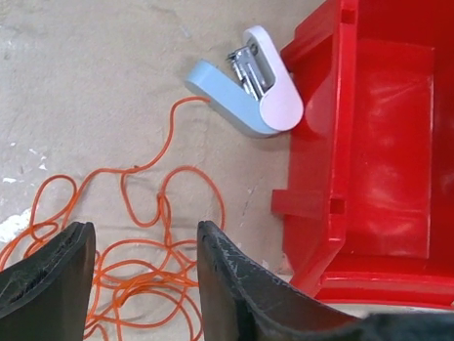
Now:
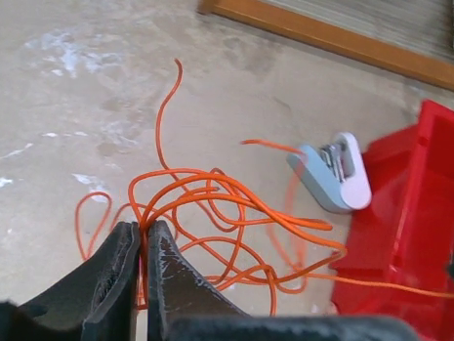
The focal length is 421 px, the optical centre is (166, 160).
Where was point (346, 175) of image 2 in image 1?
[266, 86]
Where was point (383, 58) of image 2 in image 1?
out of view
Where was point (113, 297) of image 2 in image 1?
on the gripper
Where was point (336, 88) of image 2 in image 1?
out of view
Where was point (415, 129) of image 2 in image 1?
out of view
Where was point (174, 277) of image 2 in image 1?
on the gripper
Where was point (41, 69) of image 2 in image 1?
out of view
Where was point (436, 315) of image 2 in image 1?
[423, 226]
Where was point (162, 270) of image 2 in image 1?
on the gripper
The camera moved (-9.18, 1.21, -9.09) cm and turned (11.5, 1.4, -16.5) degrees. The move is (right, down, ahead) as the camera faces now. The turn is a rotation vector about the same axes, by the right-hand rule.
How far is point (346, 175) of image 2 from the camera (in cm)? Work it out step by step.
Same point in image 1: (266, 86)
Lens distortion: small
Corrected for the turn = (266, 86) rotated by (-11.5, -1.4, 16.5) degrees = (259, 200)
Disparity in x = 259 − 346 = -87 px
Pixels from centre = 259 − 166 = 93 px
Depth = (focal length × move right − pixels from centre × move ahead) / disparity = (421 × (-9.18) − 93 × (-9.09)) / (-87) = (-3864.78 − (-845.37)) / (-87) = -3019.41 / (-87) = 34.7 cm
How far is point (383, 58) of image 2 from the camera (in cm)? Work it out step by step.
Same point in image 1: out of view, so can't triangulate
Estimated depth ≈ 37.4 cm
